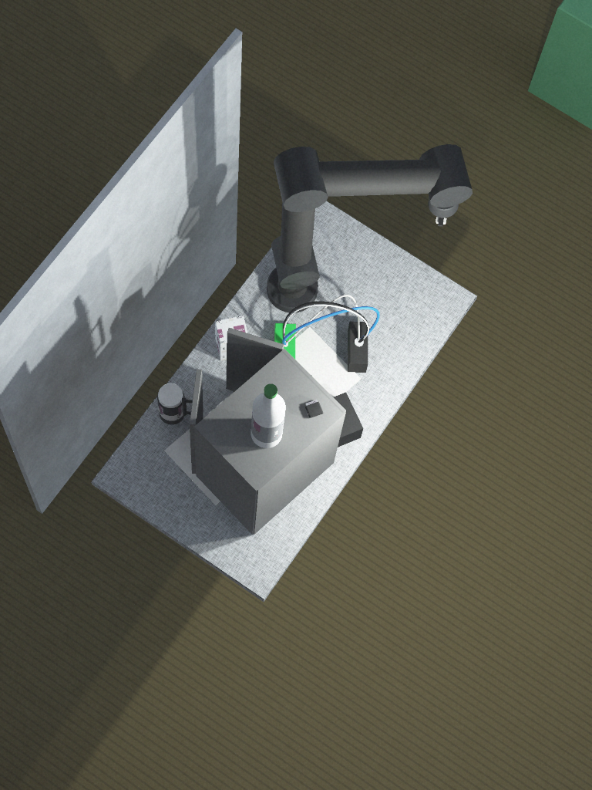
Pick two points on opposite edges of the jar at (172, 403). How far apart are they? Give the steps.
Actual size ≈ 6.0 cm
Edge pixels: (158, 404), (181, 403)
Size in pixels = √((181 - 158)² + (404 - 403)²) = 23 px
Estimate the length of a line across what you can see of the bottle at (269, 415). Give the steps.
Actual size ≈ 7.2 cm
Edge pixels: (252, 413), (283, 417)
Size in pixels = √((283 - 252)² + (417 - 413)²) = 31 px
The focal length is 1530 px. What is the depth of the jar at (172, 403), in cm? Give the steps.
Depth = focal length · actual size / size in pixels = 1530 · 6.0 / 23 = 399.1 cm
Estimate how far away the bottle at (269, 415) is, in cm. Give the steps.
Depth = focal length · actual size / size in pixels = 1530 · 7.2 / 31 = 355.4 cm
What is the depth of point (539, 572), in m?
4.888
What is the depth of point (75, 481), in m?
4.917
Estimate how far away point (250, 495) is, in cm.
372.8
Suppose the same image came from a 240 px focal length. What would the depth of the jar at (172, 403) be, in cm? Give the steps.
Depth = focal length · actual size / size in pixels = 240 · 6.0 / 23 = 62.6 cm
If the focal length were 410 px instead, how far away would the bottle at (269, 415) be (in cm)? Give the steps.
Depth = focal length · actual size / size in pixels = 410 · 7.2 / 31 = 95.2 cm
